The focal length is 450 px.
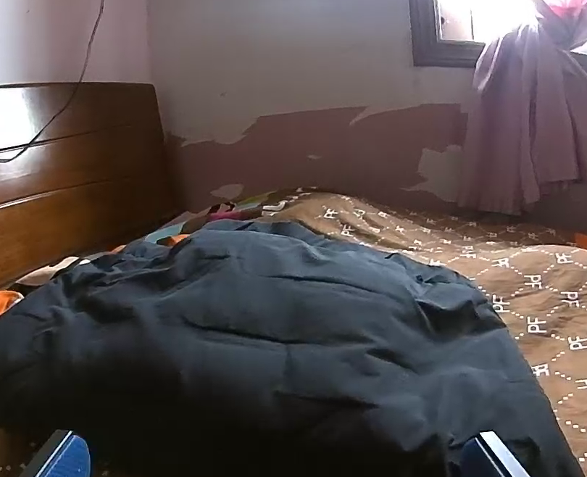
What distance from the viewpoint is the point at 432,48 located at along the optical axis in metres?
1.170

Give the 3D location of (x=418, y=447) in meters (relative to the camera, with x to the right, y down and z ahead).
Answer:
(0.074, 0.119, 0.230)

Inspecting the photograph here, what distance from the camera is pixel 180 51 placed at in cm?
143.6

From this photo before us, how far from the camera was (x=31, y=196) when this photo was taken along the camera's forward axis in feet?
3.109

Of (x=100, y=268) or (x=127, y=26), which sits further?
(x=127, y=26)

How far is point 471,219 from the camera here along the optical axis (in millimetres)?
1096

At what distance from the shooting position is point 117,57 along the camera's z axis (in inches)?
51.71

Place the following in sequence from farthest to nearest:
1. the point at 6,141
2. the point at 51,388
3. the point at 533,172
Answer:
the point at 533,172 → the point at 6,141 → the point at 51,388

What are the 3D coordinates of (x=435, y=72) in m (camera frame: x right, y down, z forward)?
(0.410, -0.489, 1.185)

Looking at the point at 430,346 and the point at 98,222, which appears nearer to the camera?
the point at 430,346

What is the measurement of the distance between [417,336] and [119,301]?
23.9 centimetres

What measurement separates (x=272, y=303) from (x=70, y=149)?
99.1cm

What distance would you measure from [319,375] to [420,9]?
122.5 centimetres

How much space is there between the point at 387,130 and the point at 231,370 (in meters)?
1.134

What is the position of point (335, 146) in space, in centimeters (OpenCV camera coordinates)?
(13.0, -28.5, 134.4)

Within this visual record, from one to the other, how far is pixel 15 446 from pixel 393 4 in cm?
135.4

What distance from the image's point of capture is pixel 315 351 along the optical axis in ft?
0.932

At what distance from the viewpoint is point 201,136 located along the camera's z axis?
4.891ft

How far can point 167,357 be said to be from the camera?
27.5 cm

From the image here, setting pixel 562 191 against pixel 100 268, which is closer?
pixel 100 268

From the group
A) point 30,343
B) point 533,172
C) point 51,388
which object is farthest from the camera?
point 533,172

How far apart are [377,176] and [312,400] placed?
113.3cm

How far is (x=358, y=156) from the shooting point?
132.8 centimetres
